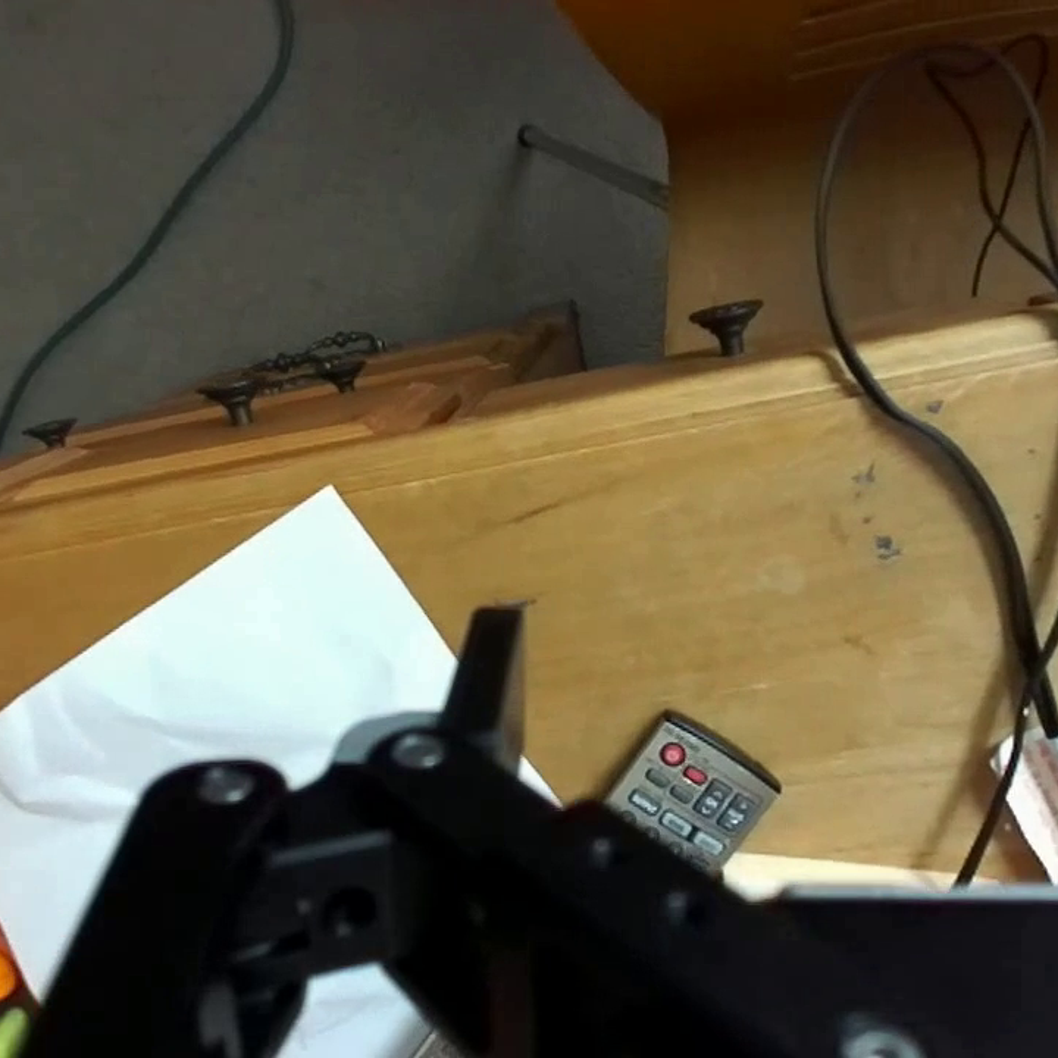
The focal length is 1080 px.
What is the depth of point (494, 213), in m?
1.048
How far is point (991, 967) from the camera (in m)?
0.087
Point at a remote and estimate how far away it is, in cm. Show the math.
Pixel: (692, 791)
Edge pixels: (637, 751), (748, 830)
Apparent size = √((748 - 637)² + (830 - 751)²) = 136 px
Real size ≈ 5.0 cm
Depth = focal length · real size / apparent size = 1080 · 5.0 / 136 = 39.7 cm
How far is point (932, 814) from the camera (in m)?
0.396
